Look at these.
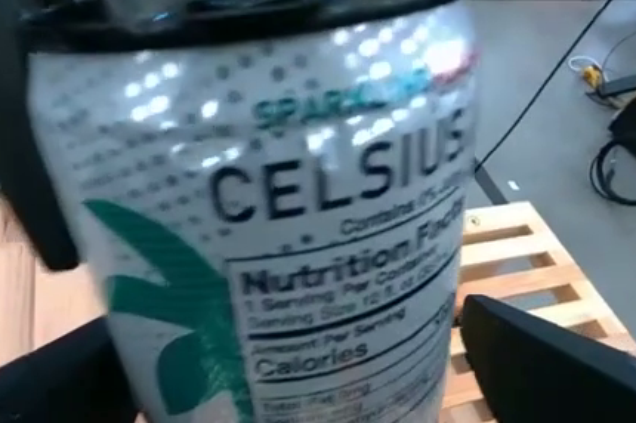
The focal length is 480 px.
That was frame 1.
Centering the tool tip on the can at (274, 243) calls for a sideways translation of 10mm to the left.
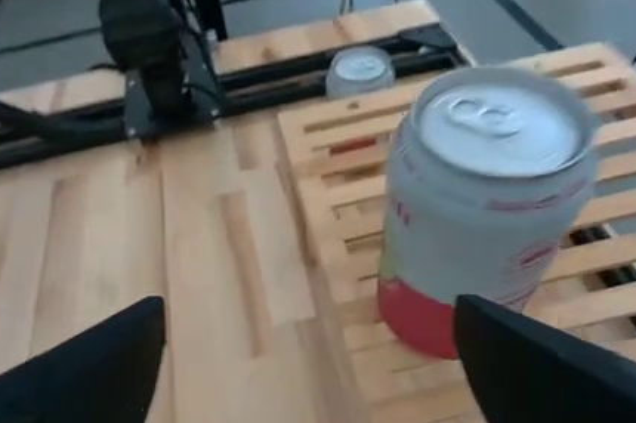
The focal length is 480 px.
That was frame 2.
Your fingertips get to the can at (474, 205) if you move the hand 55mm to the right, 10mm up and 49mm forward.
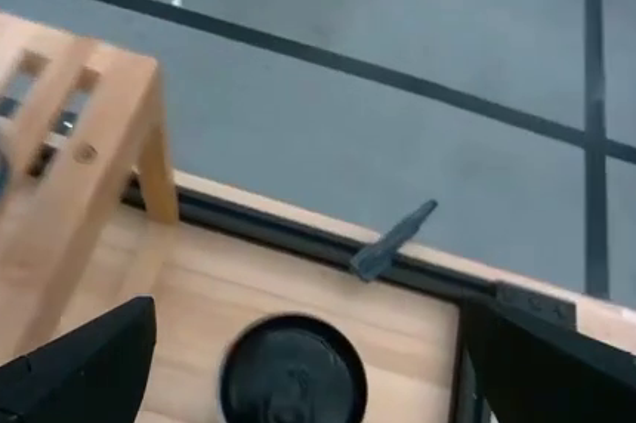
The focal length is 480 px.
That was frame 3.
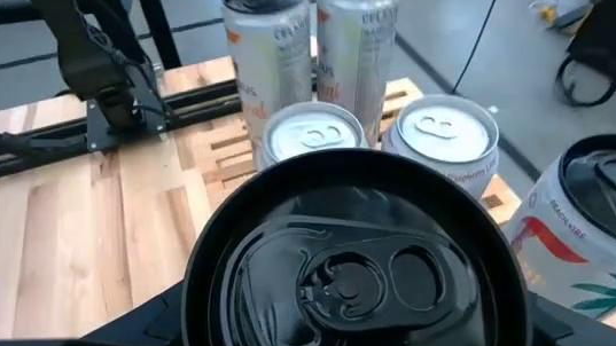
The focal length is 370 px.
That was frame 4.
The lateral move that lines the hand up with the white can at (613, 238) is 91mm to the right.
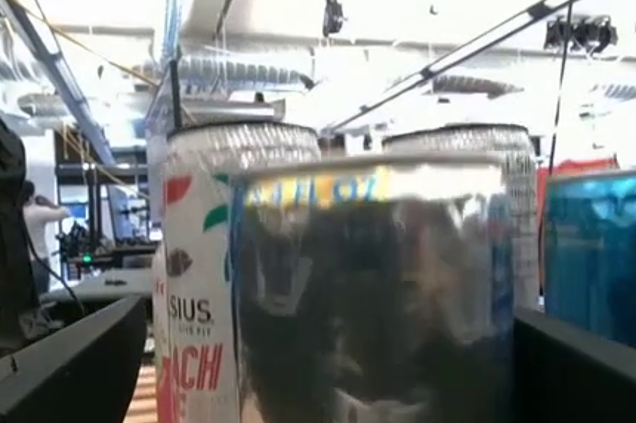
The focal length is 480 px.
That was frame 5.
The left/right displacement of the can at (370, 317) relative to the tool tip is 5mm to the right.
